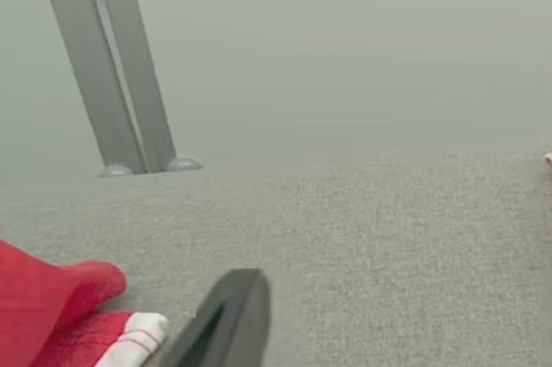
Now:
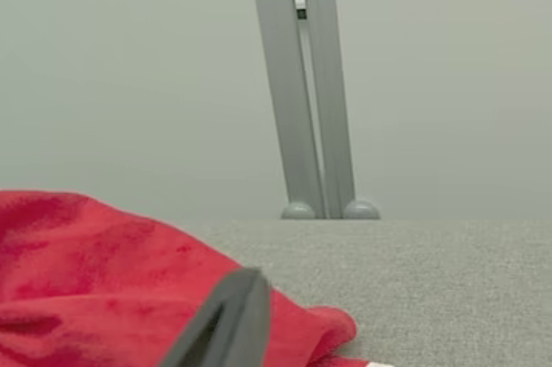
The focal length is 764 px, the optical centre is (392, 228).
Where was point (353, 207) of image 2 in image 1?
[175, 165]
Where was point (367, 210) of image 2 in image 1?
[188, 166]
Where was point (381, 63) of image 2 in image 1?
[185, 11]
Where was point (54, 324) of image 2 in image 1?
out of view
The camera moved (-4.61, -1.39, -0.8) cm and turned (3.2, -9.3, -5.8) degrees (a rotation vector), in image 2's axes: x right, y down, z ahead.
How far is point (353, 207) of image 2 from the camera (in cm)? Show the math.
In image 1: (175, 165)
Lens distortion: small
With the camera's turn undone = (175, 165) rotated by (-3.2, 9.3, 5.8) degrees = (310, 194)
Shift in x = 310 − 353 = -43 px
Pixels from centre = 310 − 392 = -82 px
Depth = (focal length × move right − pixels from centre × move ahead) ÷ shift = (764 × (-4.61) − (-82) × (-0.8)) ÷ (-43) = (-3522.04 − 65.6) ÷ (-43) = -3587.64 ÷ (-43) = 83.4 cm
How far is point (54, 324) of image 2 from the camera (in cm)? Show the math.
In image 1: out of view, so can't triangulate
Depth ≈ 23.3 cm
